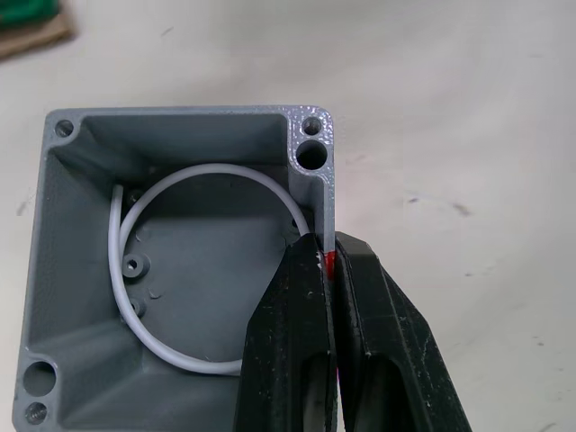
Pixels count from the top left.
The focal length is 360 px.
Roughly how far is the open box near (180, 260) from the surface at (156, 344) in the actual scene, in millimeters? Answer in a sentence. That's roughly 26 mm.
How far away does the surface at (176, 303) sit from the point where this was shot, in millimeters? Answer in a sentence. The depth is 110 mm.
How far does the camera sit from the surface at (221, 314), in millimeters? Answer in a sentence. It's about 109 mm away.
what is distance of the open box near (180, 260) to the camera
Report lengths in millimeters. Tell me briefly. Roughly 112 mm.
